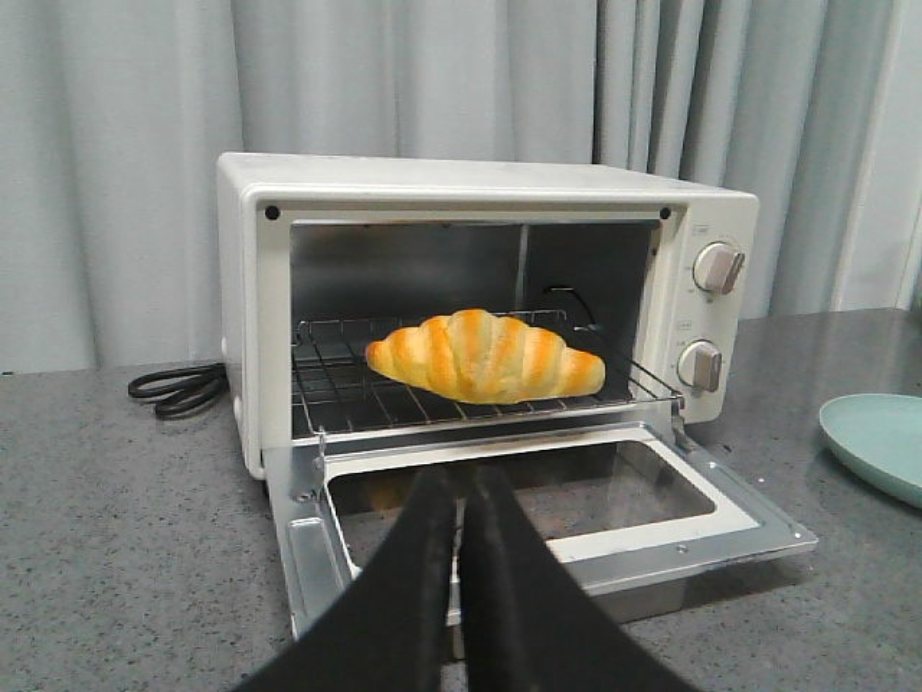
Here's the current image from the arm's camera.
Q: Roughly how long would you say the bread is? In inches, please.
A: 6.0 in
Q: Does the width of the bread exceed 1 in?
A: yes
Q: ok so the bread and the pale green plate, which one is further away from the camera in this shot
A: the pale green plate
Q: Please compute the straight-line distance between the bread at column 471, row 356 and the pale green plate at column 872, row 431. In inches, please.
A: 14.5 in
